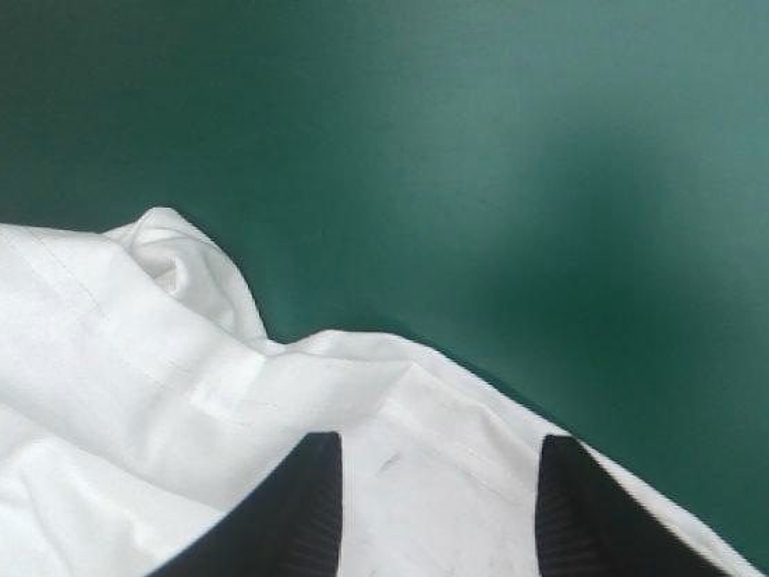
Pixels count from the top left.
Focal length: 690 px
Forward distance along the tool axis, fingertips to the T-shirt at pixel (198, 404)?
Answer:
8 cm
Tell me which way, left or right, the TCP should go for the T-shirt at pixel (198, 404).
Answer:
left
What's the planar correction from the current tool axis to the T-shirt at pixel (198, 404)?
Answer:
7 cm left / 3 cm down
